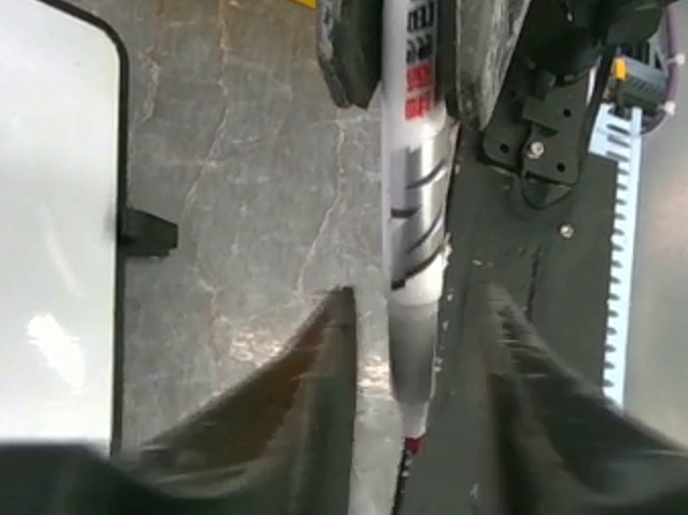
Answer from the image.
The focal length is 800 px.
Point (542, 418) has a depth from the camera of 9cm.
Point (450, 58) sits 11cm from the camera.
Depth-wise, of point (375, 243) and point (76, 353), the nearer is point (76, 353).
